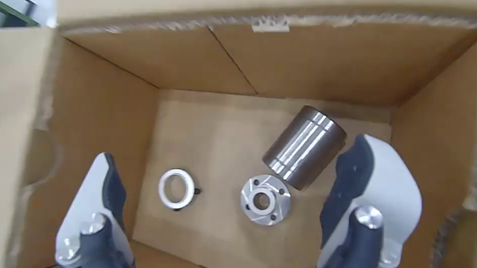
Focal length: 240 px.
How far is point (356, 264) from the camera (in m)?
0.066
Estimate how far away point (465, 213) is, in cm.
10.3
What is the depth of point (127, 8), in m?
0.168
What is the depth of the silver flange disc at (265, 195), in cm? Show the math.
Physical size: about 5.5 cm
Endpoints: (265, 175), (265, 225)
Size in the image = 225 - 175 = 50 px
Depth = focal length * physical size / size in the image = 240 * 5.5 / 50 = 26.4 cm
